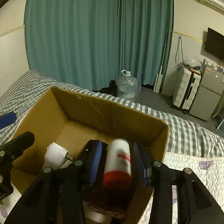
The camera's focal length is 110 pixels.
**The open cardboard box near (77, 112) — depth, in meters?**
0.218

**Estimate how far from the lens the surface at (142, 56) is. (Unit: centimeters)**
168.4

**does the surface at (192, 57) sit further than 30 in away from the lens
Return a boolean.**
True

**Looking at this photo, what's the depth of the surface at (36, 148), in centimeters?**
17.6

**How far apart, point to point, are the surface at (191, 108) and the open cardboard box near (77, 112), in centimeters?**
163.2

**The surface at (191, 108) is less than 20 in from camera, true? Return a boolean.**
False

